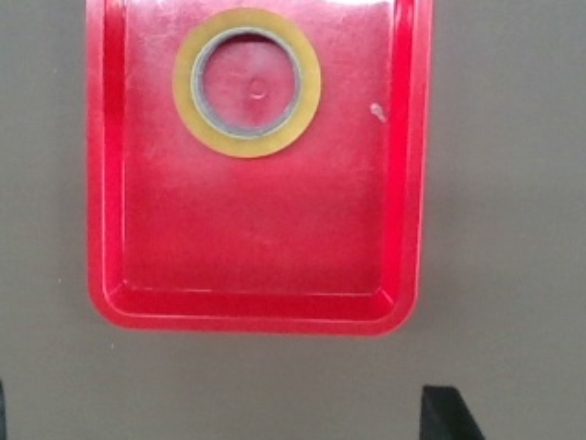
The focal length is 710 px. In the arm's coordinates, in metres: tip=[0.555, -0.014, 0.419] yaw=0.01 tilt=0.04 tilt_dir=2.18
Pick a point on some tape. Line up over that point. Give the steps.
Tape: pixel (244, 142)
Going straight down, the gripper lands at: (259, 172)
Offset right in the image ≈ -0.011 m
Offset up in the image ≈ 0.029 m
Image right, in the arm's axes = (cos(yaw), sin(yaw)) = (cos(0.01), sin(0.01)) = (1.000, 0.010)
Image up, in the arm's axes = (-sin(yaw), cos(yaw)) = (-0.010, 1.000)
Move = offset right × image right + offset up × image up = -0.011 × (1.000, 0.010) + 0.029 × (-0.010, 1.000) = (-0.011, 0.029) m
Target = tip + move = (0.555, -0.014) + (-0.011, 0.029) = (0.544, 0.015) m
Length of the move = √((-0.011)² + 0.029²) = 0.031 m
Lined up before moving (within 0.02 m)? 0.031 ≥ 0.02, so no
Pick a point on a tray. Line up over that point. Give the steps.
Tray: pixel (259, 35)
Going straight down, the gripper lands at: (259, 172)
Offset right in the image ≈ 0.001 m
Offset up in the image ≈ 0.112 m
Image right, in the arm's axes = (cos(yaw), sin(yaw)) = (cos(0.01), sin(0.01)) = (1.000, 0.010)
Image up, in the arm's axes = (-sin(yaw), cos(yaw)) = (-0.010, 1.000)
Move = offset right × image right + offset up × image up = 0.001 × (1.000, 0.010) + 0.112 × (-0.010, 1.000) = (0.000, 0.112) m
Target = tip + move = (0.555, -0.014) + (0.000, 0.112) = (0.555, 0.098) m
Length of the move = √(0.000² + 0.112²) = 0.112 m
Lined up before moving (within 0.02 m)? 0.112 ≥ 0.02, so no
